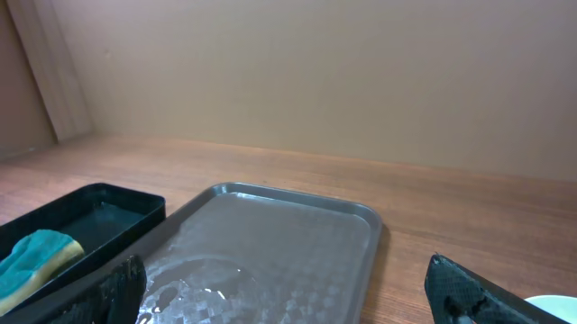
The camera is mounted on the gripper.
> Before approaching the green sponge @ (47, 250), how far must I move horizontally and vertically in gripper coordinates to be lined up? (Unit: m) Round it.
Move 0.30 metres to the left and 0.18 metres down.
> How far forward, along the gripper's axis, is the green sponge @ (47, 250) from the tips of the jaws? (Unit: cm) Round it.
Something like 21 centimetres.
